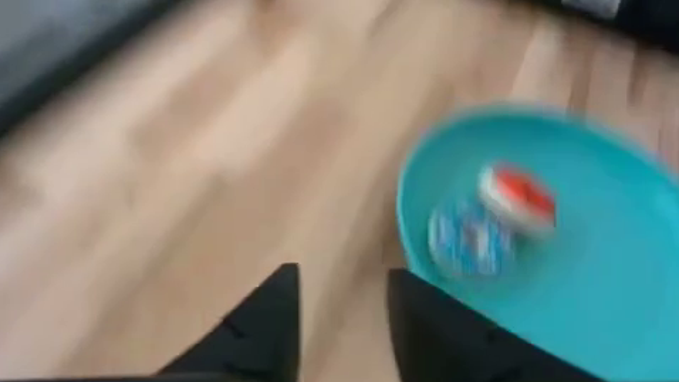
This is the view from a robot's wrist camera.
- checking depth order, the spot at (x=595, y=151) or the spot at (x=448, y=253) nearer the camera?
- the spot at (x=448, y=253)
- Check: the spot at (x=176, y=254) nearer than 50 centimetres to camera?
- yes
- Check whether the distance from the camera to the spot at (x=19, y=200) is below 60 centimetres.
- yes
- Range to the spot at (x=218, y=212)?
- 30.1 centimetres
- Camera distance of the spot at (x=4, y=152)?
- 29.9 centimetres
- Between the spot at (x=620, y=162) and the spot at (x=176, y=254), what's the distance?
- 31.0 centimetres
